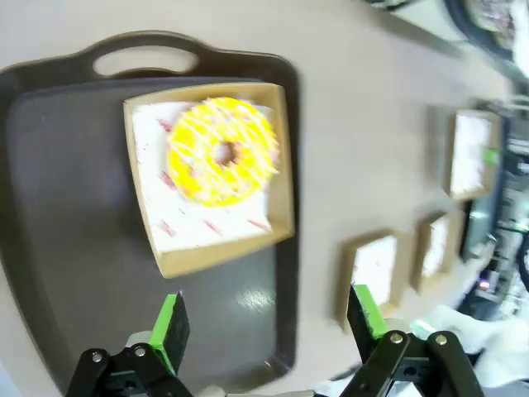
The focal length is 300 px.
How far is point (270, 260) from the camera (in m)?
0.329
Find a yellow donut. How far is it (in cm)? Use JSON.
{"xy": [223, 152], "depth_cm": 24.1}
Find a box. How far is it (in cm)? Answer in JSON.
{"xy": [175, 264], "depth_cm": 24.4}
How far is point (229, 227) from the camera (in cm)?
28.7
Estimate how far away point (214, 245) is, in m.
0.274
